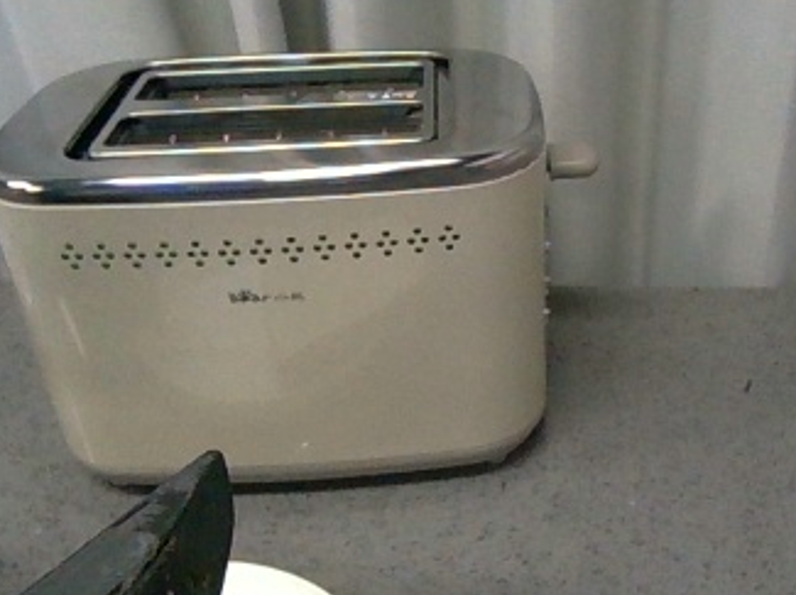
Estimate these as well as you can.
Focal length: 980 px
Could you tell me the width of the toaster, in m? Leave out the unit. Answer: 0.239
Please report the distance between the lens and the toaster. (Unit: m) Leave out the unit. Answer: 0.421
